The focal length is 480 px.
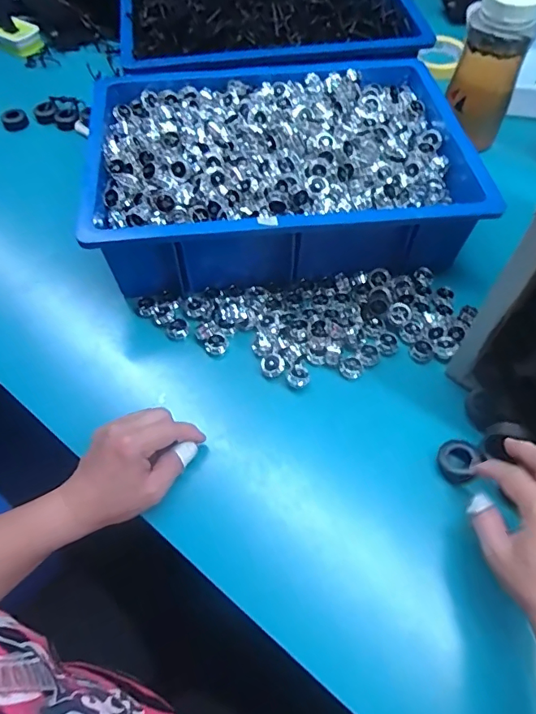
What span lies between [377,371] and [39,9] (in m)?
1.13

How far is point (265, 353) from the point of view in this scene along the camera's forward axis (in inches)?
20.91

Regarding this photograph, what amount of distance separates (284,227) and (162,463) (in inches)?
10.35

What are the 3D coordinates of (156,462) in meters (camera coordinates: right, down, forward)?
(-0.102, 0.097, 0.444)

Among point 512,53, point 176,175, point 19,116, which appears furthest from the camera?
point 19,116

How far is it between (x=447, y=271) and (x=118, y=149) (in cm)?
43.2

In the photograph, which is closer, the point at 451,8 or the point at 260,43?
the point at 260,43

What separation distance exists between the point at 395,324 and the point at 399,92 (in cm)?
35.4

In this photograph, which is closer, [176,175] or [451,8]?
[176,175]

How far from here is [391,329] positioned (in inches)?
21.57

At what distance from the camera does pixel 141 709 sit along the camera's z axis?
37.0 centimetres

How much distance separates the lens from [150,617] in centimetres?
54.8

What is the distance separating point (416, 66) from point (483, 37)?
87 millimetres

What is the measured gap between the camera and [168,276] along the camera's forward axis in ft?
1.81

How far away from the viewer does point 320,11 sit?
755mm

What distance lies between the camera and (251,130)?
0.58 metres

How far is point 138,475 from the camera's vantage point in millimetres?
420

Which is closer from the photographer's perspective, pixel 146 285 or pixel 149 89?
pixel 146 285

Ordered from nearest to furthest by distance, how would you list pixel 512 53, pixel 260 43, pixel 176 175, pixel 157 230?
pixel 157 230 < pixel 176 175 < pixel 512 53 < pixel 260 43

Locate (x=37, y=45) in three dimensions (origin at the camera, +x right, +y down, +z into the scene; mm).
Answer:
(-477, -647, 993)

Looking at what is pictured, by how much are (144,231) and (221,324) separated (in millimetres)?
130

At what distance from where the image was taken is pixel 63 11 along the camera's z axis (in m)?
1.02

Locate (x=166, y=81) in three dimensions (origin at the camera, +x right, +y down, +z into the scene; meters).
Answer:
(-0.144, -0.392, 0.684)
